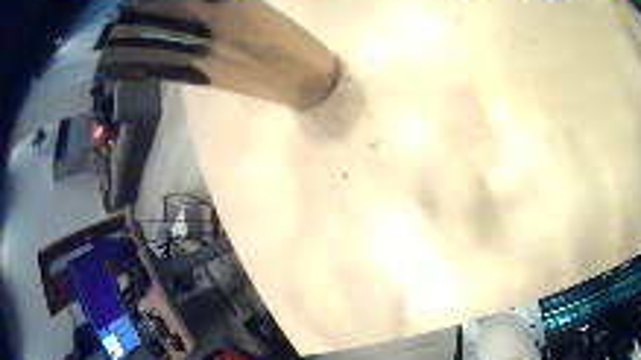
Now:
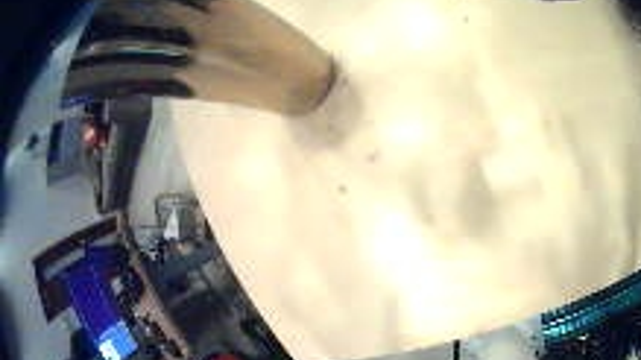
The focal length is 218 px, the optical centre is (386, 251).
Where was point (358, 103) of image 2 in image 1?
[361, 97]
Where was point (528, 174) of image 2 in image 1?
[523, 162]
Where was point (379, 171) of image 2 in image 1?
[379, 159]
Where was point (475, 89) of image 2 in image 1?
[471, 82]
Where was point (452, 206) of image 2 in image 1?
[450, 193]
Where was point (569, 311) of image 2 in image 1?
[569, 299]
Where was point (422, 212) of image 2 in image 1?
[422, 199]
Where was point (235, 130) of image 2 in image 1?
[244, 124]
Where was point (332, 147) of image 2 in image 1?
[335, 139]
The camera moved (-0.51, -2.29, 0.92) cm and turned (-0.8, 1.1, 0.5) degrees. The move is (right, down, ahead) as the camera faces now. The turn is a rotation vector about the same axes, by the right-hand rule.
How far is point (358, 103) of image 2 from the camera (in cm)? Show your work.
In image 1: (361, 97)
Lens distortion: too large to triangulate
Depth by eye ≈ 23.3 cm
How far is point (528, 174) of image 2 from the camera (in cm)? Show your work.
In image 1: (523, 162)
Lens distortion: too large to triangulate
Depth by eye ≈ 21.6 cm
